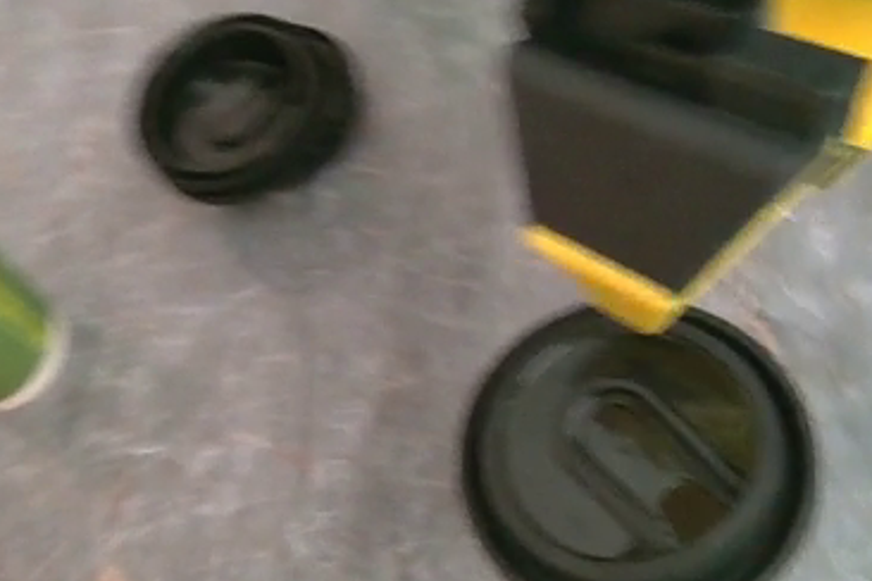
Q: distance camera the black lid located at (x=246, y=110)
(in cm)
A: About 43.0 centimetres.
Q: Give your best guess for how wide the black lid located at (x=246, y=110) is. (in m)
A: Probably around 0.101 metres.
